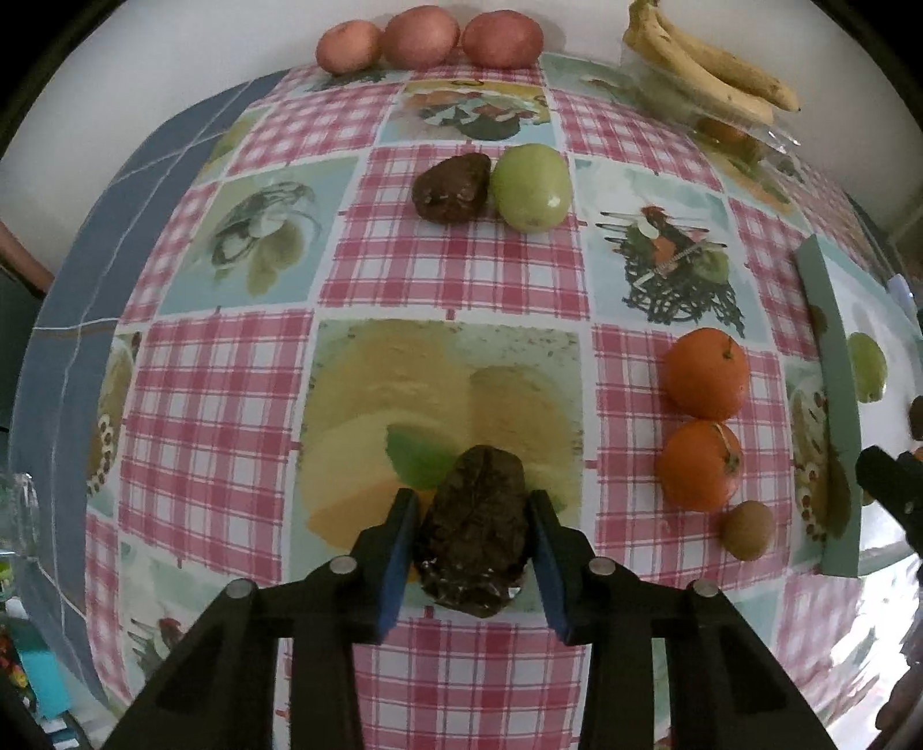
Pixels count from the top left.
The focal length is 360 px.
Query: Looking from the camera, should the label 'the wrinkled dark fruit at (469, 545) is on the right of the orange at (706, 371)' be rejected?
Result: yes
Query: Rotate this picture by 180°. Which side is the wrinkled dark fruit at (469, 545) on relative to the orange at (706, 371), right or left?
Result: right
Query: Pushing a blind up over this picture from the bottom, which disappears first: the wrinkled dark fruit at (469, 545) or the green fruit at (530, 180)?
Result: the wrinkled dark fruit
